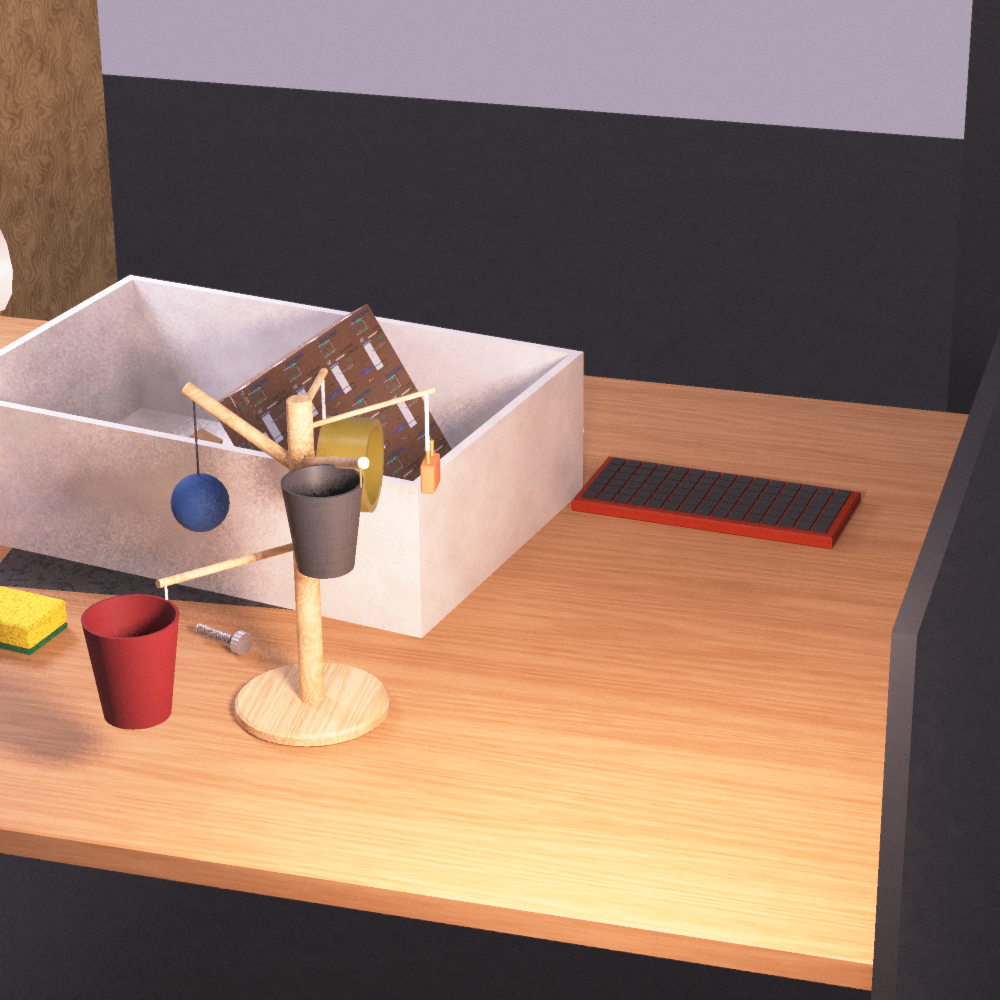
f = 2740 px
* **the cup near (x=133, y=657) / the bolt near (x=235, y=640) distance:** 0.3 m
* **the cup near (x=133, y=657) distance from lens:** 2.4 m
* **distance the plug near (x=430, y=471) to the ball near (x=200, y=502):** 0.2 m
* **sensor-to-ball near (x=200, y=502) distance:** 2.6 m
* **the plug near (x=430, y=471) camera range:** 2.6 m
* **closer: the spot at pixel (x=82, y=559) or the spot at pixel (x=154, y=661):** the spot at pixel (x=154, y=661)
